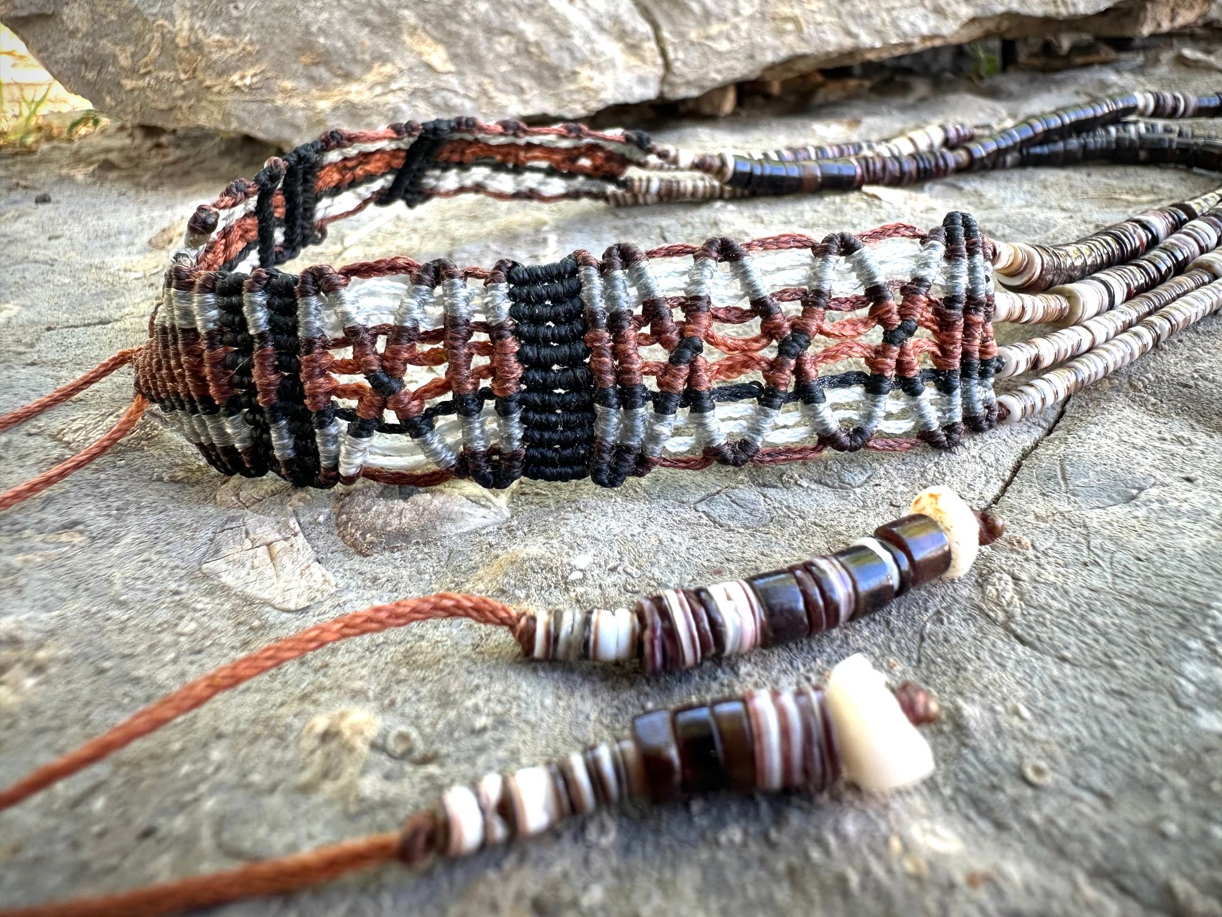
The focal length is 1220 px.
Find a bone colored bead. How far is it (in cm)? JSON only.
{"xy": [874, 729], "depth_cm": 6.9}
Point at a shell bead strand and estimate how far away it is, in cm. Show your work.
Position in the image: (702, 760)
Opposite edges: (406, 826), (933, 705)
Size in the image = √((933 - 406)² + (826 - 705)²) = 541 px
Actual size ≈ 3.1 cm
Distance = focal length · actual size / size in the image = 1220 · 3.1 / 541 = 7.0 cm
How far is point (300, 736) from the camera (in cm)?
7.5
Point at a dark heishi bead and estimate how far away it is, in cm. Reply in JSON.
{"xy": [811, 743], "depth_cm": 6.9}
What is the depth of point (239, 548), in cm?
9.3
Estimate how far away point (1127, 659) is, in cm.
7.9
